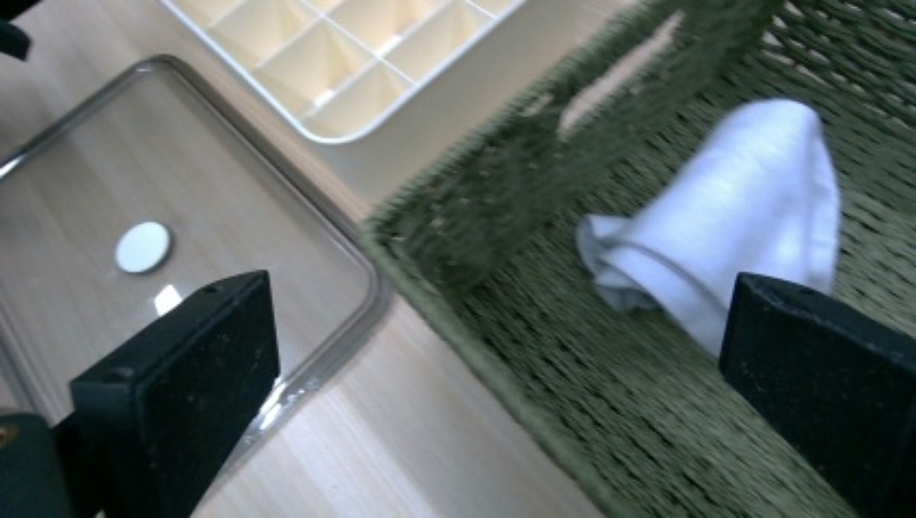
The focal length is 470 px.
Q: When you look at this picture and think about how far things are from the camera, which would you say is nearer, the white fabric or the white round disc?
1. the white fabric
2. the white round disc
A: 1
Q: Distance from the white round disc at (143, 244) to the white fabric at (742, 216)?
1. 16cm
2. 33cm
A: 2
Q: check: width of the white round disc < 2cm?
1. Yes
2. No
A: 2
